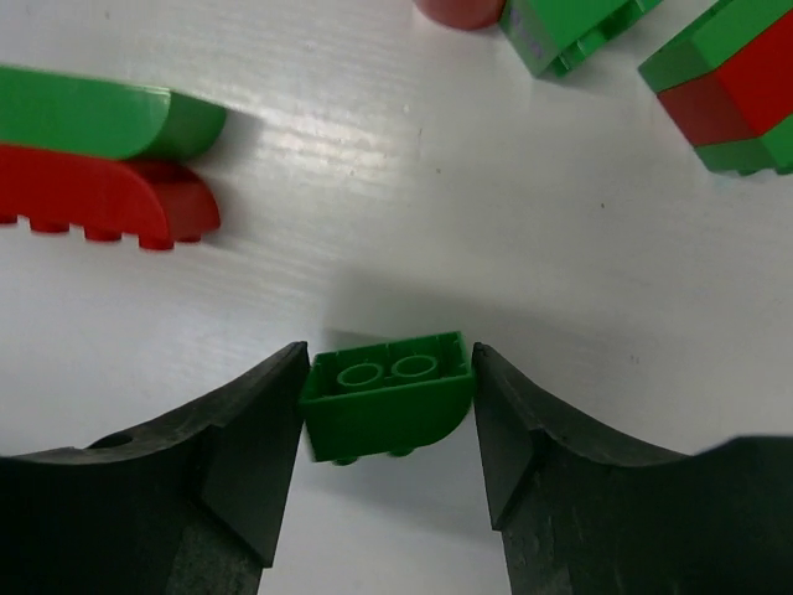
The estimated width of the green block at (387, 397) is 1.8 inches.
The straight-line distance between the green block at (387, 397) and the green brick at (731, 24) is 4.7 inches.
